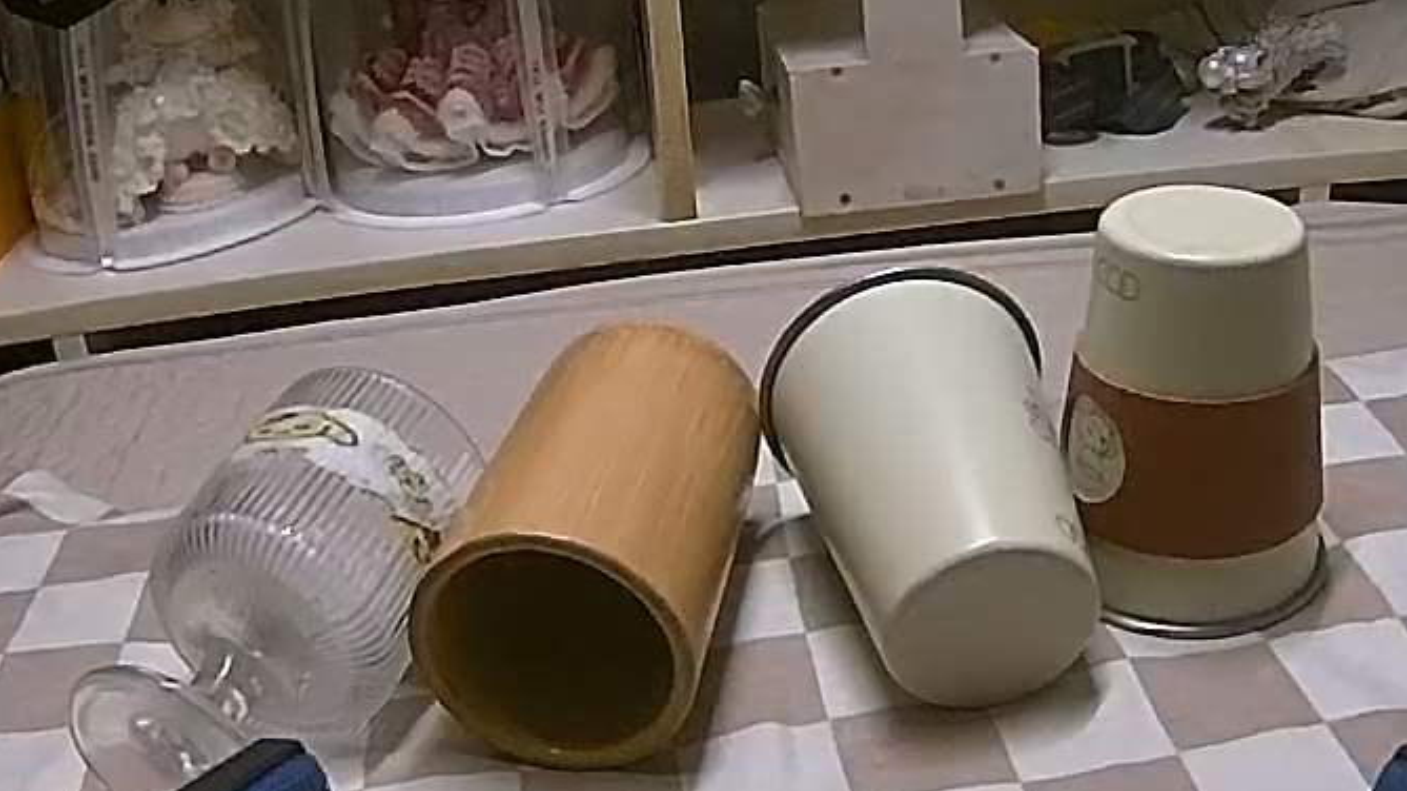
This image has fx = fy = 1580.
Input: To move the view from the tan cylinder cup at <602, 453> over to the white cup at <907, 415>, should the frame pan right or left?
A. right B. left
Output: A
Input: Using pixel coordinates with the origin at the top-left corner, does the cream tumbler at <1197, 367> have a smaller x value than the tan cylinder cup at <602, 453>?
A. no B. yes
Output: A
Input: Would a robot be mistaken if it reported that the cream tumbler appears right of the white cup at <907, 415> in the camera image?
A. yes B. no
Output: B
